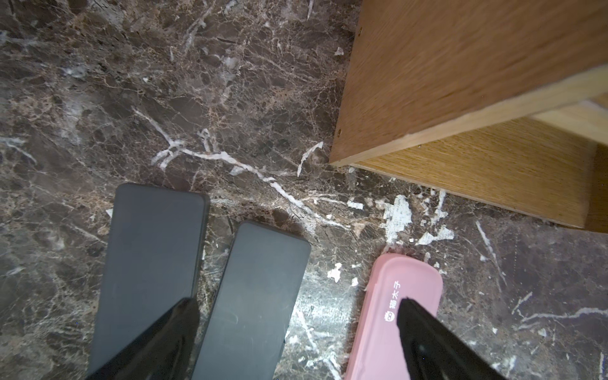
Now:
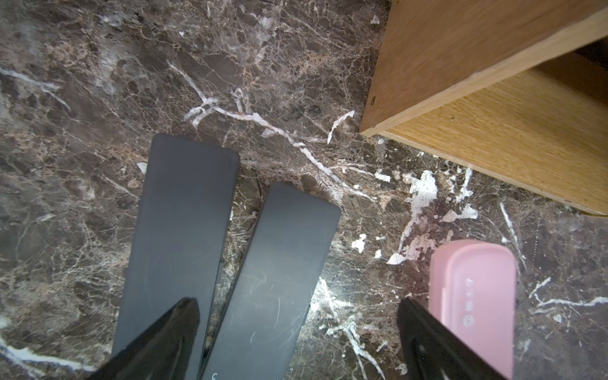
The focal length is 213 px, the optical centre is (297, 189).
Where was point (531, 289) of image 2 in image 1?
[513, 306]
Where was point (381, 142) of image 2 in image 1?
[352, 170]
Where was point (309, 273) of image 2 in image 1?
[281, 309]
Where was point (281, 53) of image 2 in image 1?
[247, 91]
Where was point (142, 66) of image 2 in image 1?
[108, 114]
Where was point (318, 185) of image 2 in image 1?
[290, 218]
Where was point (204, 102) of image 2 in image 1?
[171, 144]
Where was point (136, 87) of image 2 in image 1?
[101, 136]
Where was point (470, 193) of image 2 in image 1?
[445, 214]
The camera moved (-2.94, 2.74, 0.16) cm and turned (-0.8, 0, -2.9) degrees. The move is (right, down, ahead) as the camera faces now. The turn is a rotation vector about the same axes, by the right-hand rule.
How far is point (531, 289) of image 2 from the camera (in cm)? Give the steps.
Match in image 1: (513, 306)
Lens distortion: small, but non-square pixels can throw off triangulation
Estimated depth ≈ 25.9 cm
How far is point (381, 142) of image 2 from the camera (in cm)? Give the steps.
Match in image 1: (352, 170)
Lens distortion: small
Corrected for the turn = (352, 170) rotated by (0.8, 0, 2.9) degrees = (353, 170)
Shift in x = 353 - 381 = -28 px
Pixels from centre = 353 - 297 = 56 px
Depth = (focal length × move right - pixels from centre × move ahead) / shift = (213 × (-2.94) - 56 × 0.16) / (-28) = (-626.22 - 8.96) / (-28) = -635.18 / (-28) = 22.7 cm
